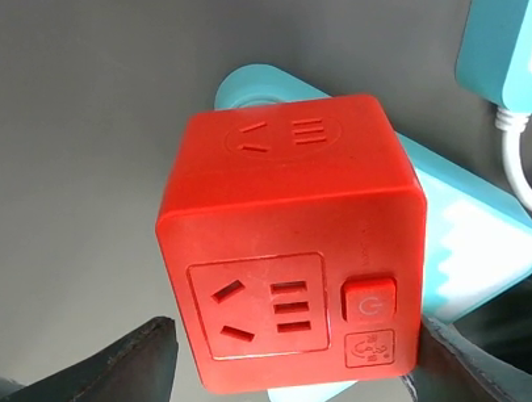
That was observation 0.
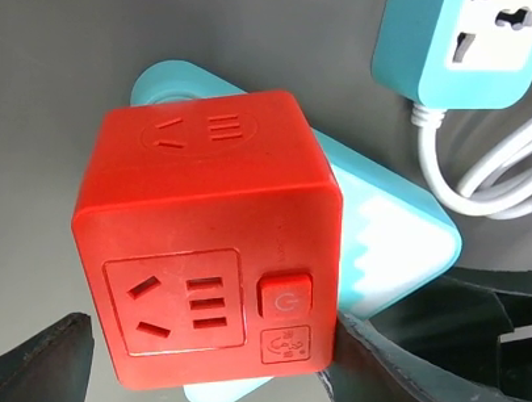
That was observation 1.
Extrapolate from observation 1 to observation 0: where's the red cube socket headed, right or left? Right
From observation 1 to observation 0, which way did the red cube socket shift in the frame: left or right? Right
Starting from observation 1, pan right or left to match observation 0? Left
